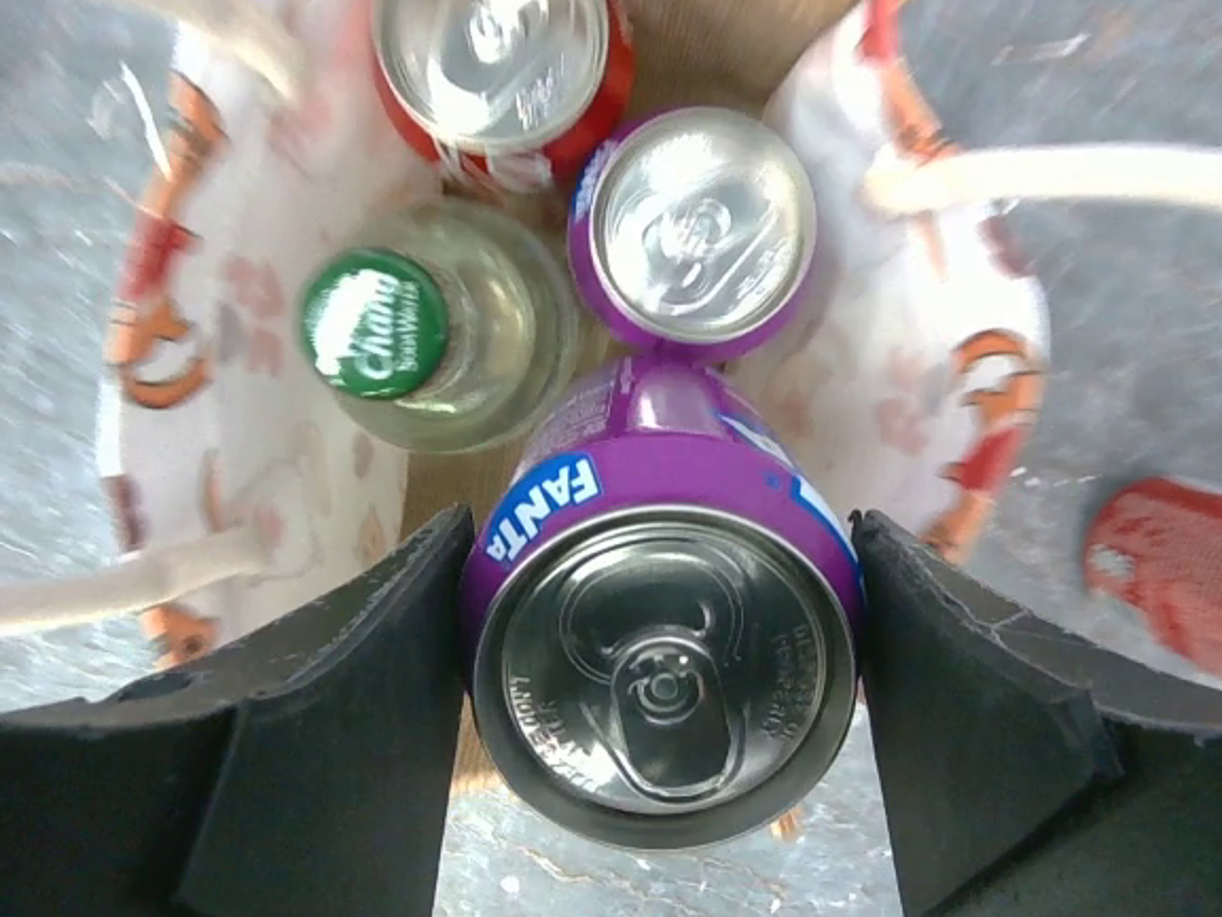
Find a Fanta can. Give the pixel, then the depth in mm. (668, 668), 119 millimeters
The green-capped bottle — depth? 146 millimeters
